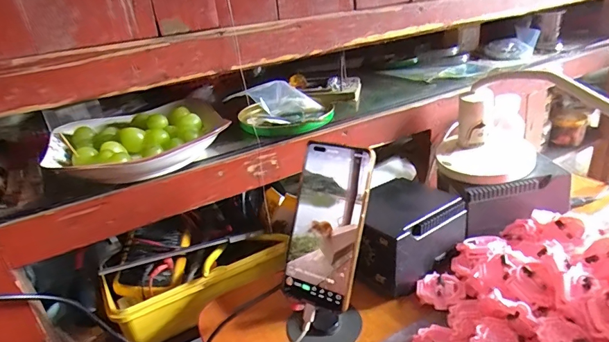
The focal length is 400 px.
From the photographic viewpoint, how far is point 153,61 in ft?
1.357

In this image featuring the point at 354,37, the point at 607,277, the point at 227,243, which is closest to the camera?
the point at 607,277

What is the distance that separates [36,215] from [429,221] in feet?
1.366

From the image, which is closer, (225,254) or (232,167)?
(232,167)

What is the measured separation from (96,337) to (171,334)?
92 millimetres

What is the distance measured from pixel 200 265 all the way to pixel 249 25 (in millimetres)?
343

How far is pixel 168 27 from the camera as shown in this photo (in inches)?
16.62

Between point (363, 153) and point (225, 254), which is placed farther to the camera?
point (225, 254)

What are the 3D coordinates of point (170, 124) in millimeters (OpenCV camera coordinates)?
(-164, -57, 496)

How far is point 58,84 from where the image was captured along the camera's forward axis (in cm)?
36.7

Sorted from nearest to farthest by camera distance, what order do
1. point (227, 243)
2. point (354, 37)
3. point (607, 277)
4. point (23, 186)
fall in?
point (607, 277)
point (23, 186)
point (354, 37)
point (227, 243)

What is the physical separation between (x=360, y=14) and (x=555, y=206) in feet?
1.201

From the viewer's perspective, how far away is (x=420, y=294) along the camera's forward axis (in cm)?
47.1

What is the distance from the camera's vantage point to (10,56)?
1.175 ft

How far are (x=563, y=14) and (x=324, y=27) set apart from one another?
634 mm

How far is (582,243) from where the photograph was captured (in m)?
0.447

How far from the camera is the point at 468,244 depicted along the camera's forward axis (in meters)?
0.510

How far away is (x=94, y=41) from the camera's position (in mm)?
375

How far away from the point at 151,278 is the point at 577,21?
964 mm

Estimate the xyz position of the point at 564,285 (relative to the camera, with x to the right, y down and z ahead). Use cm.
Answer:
(24.0, 10.6, 37.3)

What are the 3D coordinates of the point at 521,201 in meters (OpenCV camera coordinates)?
(0.290, 0.041, 0.542)

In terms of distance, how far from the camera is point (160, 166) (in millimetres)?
411

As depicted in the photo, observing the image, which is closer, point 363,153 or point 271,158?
point 363,153
